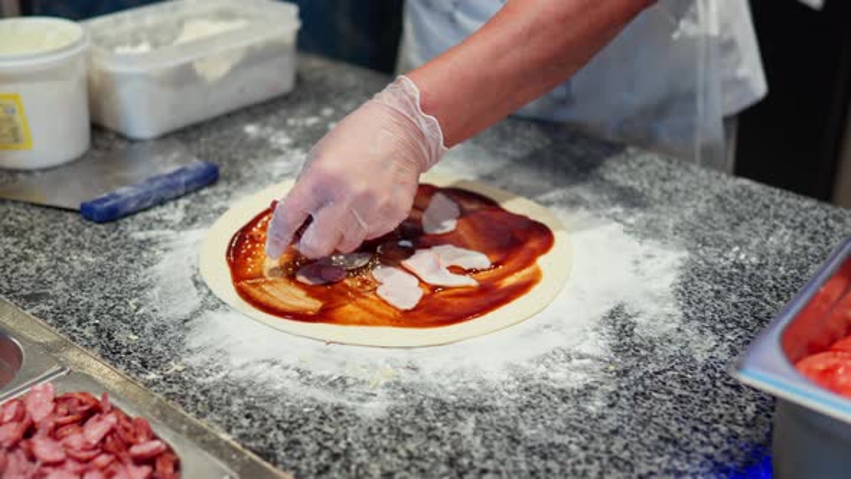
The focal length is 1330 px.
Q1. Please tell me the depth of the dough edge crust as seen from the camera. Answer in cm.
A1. 101.1cm

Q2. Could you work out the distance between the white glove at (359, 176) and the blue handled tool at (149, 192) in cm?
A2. 24.2cm

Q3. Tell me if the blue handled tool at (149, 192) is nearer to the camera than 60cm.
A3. No

